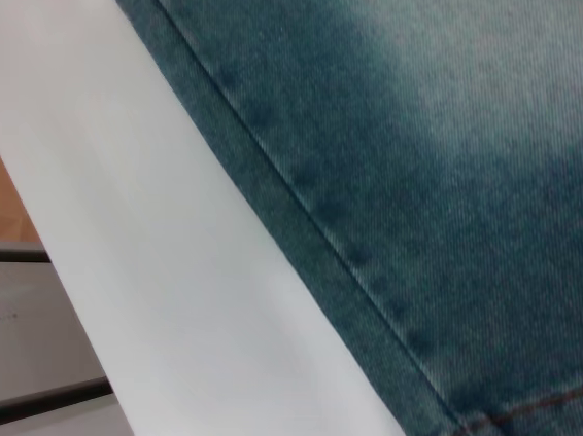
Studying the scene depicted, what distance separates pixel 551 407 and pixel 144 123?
0.184m

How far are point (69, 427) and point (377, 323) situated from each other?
0.373 meters

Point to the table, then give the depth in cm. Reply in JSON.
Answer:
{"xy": [159, 287], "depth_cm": 25.4}

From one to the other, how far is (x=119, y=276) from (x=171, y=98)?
77 mm

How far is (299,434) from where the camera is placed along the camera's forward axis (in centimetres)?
22.6

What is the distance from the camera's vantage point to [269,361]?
23.2 centimetres

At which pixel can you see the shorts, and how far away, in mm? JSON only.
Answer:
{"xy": [447, 185], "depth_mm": 210}

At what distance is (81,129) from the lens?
0.274m

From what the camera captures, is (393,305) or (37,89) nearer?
(393,305)

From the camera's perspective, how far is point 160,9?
10.19 inches

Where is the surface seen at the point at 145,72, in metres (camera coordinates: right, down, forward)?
(-0.061, -0.061, 0.262)

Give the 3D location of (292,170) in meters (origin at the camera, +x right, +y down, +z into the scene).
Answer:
(0.000, -0.018, 0.232)

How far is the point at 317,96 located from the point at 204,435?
0.137 m

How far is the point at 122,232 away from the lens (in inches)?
10.34

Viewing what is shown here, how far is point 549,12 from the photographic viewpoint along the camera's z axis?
0.661ft

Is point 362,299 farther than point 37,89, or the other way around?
point 37,89

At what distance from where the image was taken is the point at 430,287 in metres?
0.210

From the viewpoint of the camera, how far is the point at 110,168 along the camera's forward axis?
267 millimetres

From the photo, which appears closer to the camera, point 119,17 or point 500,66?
point 500,66
